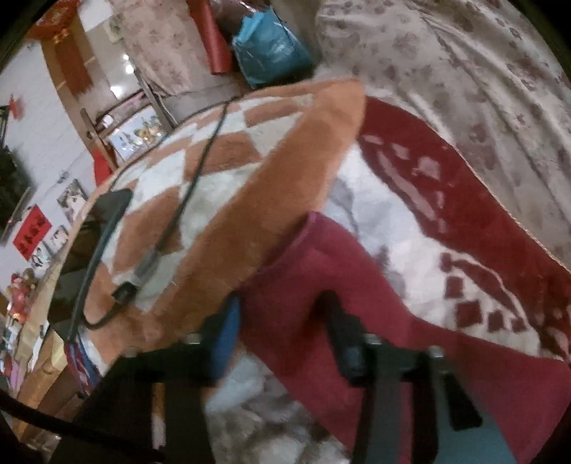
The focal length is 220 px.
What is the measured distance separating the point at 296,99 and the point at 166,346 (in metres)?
0.273

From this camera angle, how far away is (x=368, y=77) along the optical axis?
296mm

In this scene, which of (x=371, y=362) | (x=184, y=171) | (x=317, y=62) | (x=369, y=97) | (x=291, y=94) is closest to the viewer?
(x=371, y=362)

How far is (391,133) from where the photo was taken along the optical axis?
176 millimetres

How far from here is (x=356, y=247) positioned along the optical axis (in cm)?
12.6

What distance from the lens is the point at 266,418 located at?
0.120 m

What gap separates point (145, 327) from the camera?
108 mm

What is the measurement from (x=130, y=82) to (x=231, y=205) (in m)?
1.303

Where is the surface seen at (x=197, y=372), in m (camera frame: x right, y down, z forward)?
(-0.029, 0.046, 0.061)

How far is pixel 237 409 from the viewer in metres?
0.119

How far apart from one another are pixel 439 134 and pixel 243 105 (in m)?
0.257

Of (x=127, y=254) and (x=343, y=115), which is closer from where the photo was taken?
(x=127, y=254)

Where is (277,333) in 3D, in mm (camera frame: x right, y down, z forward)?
(-3, 53, 115)

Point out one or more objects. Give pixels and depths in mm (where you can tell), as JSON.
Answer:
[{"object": "black cable", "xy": [200, 164]}, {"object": "dark tablet", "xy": [106, 213], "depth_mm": 164}, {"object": "blue bag", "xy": [271, 49]}]

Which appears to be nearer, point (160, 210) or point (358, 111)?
point (160, 210)

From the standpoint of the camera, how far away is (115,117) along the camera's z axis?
2.274 ft

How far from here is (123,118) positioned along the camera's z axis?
714mm

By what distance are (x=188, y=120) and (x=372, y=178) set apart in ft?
0.978
